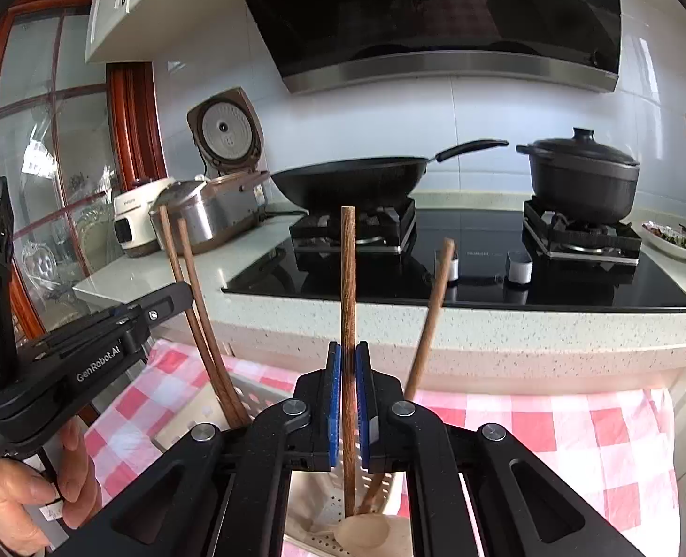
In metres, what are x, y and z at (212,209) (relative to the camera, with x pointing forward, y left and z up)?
(0.645, 0.319, 0.168)

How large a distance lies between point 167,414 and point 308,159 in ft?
2.540

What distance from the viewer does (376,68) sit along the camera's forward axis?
0.569 m

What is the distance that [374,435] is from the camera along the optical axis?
0.071m

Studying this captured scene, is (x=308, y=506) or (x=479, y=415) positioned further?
(x=479, y=415)

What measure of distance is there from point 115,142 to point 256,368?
1.208 metres

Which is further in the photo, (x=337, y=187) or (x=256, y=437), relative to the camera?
(x=337, y=187)

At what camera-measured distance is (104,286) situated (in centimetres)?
61.5

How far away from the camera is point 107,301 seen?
1.783ft

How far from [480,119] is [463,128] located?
0.184 feet

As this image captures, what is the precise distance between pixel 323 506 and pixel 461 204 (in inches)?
28.67

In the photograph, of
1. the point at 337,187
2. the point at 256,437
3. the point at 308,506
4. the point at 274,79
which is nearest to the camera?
the point at 256,437

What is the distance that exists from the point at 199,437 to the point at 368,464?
47 millimetres

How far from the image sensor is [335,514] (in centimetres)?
19.8

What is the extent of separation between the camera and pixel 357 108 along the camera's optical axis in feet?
2.355

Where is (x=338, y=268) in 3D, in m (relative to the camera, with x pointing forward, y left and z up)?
(0.460, 0.007, 0.016)

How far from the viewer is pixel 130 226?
716 mm

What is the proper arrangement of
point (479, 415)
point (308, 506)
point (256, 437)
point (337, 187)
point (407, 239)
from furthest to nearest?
1. point (407, 239)
2. point (337, 187)
3. point (479, 415)
4. point (308, 506)
5. point (256, 437)

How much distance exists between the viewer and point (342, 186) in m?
0.443

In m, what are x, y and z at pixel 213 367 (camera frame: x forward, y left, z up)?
(0.177, 0.088, -0.060)

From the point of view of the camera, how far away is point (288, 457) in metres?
0.065

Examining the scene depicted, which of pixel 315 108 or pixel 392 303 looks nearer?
pixel 392 303

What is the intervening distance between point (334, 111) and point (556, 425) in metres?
0.869
